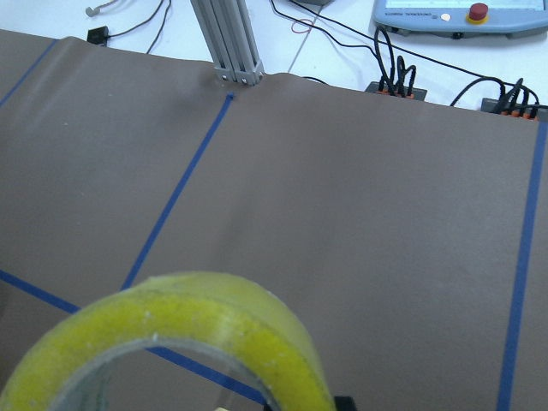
Looking through the camera, the spot at (356, 160) is about 49.1 cm away.
Between the spot at (186, 263) and the spot at (496, 370), the distance is 33.1 cm.
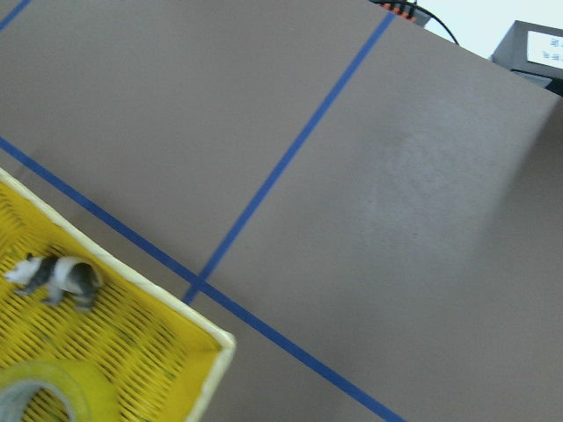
Looking through the camera, the spot at (129, 44) is about 49.2 cm away.
Between the spot at (129, 44) and the spot at (237, 362), the distance is 39.0 cm.
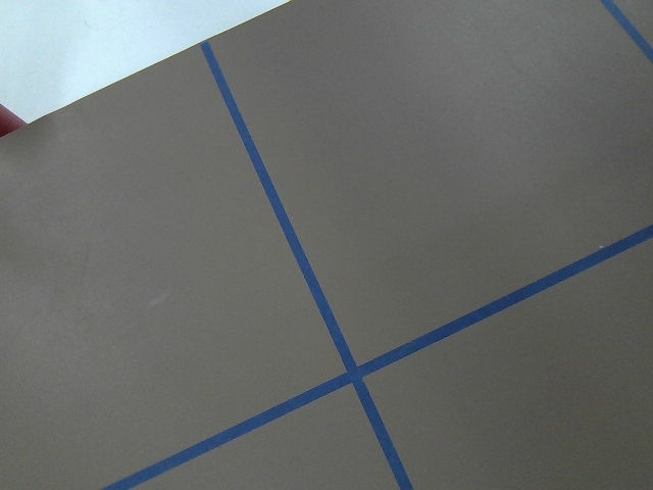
Looking through the camera, the spot at (6, 60) is about 69.7 cm away.
Between the spot at (596, 193) and the spot at (6, 337), the distance is 58.9 cm.
